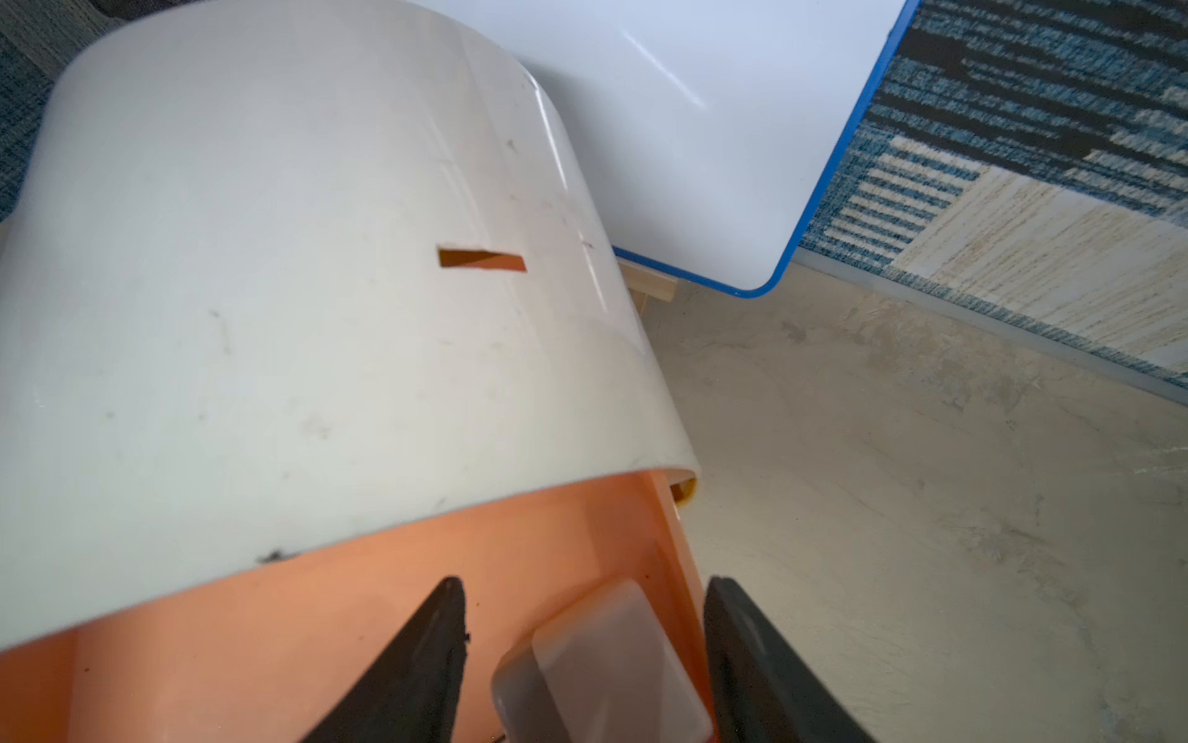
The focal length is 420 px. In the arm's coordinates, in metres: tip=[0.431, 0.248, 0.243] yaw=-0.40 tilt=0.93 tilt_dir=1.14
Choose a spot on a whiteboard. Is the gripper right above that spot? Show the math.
Whiteboard: at (711, 99)
Spot straight below the gripper: (577, 597)
Gap right in the image ≈ 0.069 m
Gap up in the image ≈ 0.237 m
Image right, in the arm's axes = (cos(yaw), sin(yaw)) = (cos(-0.40), sin(-0.40)) = (0.921, -0.389)
Image up, in the arm's axes = (-sin(yaw), cos(yaw)) = (0.389, 0.921)
Move = gap right × image right + gap up × image up = 0.069 × (0.921, -0.389) + 0.237 × (0.389, 0.921) = (0.156, 0.191) m
Target = tip + move = (0.431, 0.248) + (0.156, 0.191) = (0.587, 0.439) m
Distance to move = √(0.156² + 0.191²) = 0.247 m
Lined up (within 0.02 m)? 0.247 ≥ 0.02, so no
